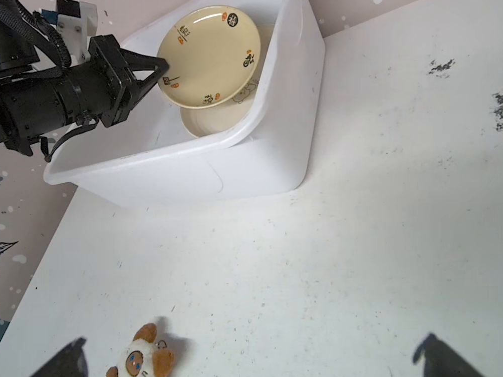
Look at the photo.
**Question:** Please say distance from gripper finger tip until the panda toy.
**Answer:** 34.6cm

